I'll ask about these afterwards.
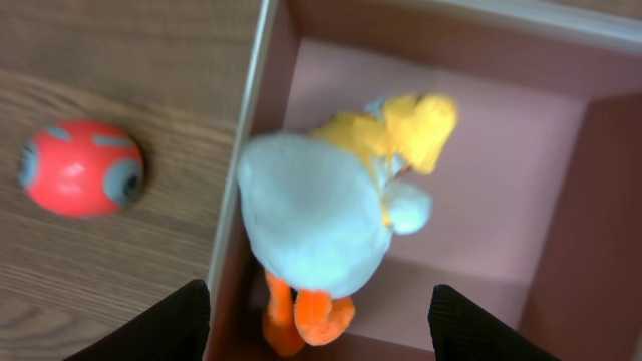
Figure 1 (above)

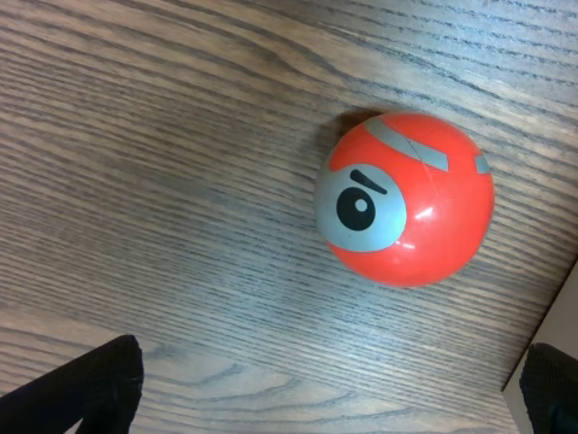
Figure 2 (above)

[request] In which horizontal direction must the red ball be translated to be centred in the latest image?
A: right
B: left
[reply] B
